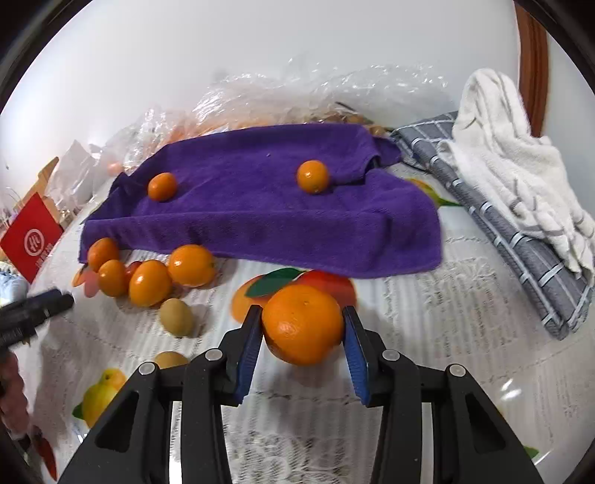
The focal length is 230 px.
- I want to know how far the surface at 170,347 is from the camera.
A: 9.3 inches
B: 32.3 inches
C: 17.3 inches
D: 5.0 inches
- D
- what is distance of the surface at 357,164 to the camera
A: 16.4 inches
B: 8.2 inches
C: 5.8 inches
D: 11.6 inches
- B
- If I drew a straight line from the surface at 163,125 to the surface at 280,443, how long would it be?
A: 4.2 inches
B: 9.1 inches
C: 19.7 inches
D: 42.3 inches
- C
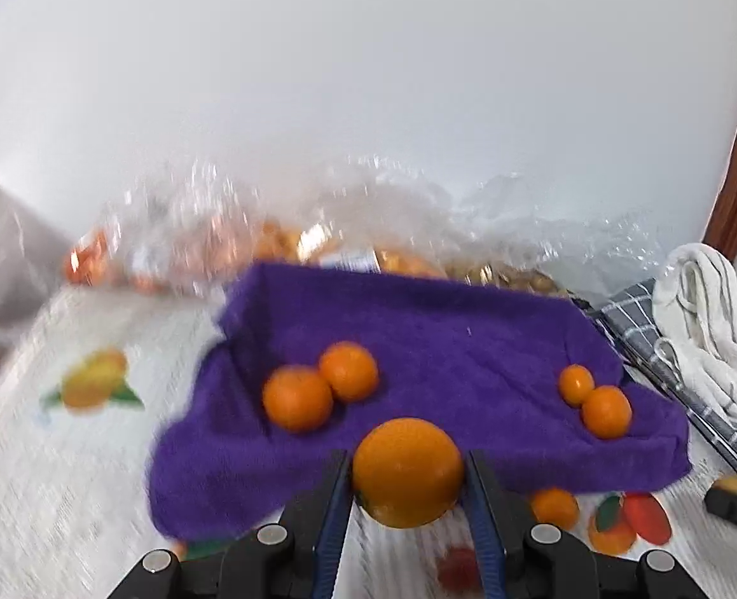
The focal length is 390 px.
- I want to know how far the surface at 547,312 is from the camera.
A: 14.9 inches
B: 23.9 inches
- A
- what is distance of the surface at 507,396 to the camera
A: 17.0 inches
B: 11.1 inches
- B
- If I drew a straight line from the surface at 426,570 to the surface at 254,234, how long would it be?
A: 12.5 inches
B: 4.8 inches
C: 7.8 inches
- A
